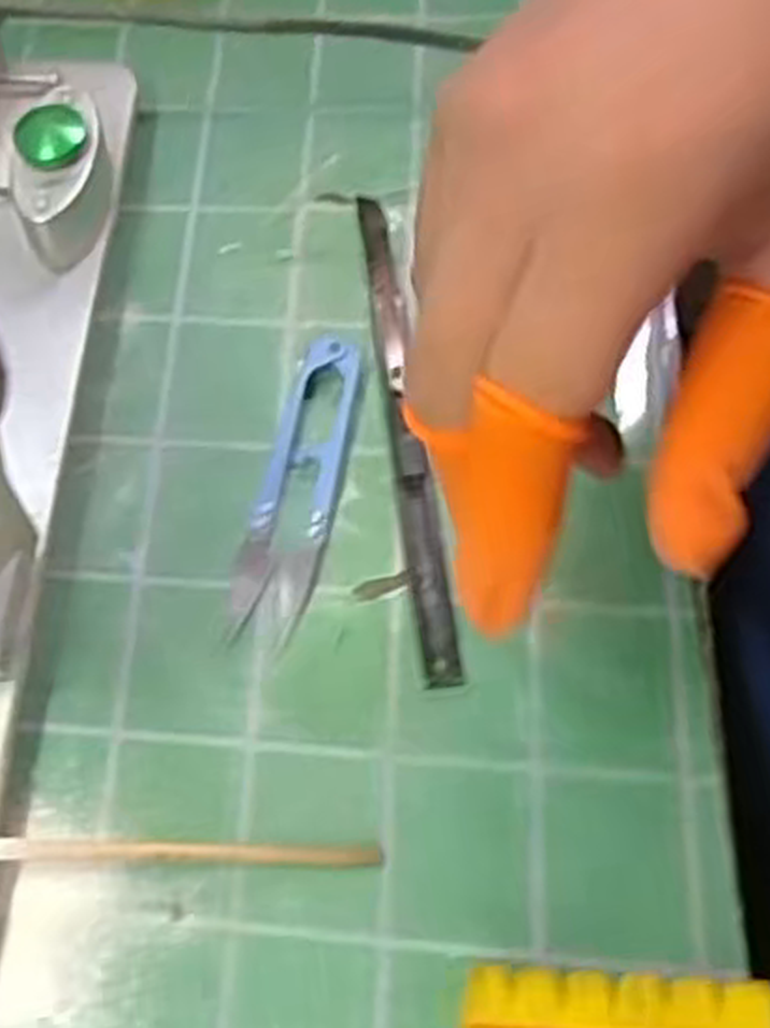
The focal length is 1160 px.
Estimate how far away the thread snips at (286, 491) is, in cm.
35.2
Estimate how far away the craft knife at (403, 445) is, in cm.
36.2
